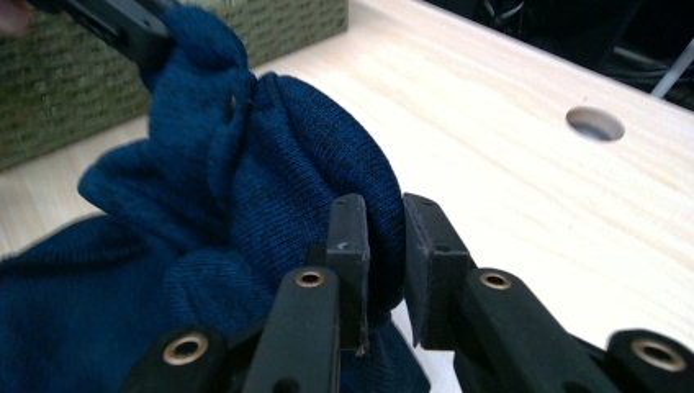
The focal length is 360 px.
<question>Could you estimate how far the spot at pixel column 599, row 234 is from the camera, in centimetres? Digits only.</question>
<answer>24.9</answer>
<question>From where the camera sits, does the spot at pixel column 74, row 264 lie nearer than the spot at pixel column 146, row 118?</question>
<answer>yes</answer>
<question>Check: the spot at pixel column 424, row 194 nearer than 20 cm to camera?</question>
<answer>no</answer>
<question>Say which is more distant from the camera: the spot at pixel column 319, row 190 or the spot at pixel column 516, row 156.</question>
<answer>spot at pixel column 516, row 156</answer>
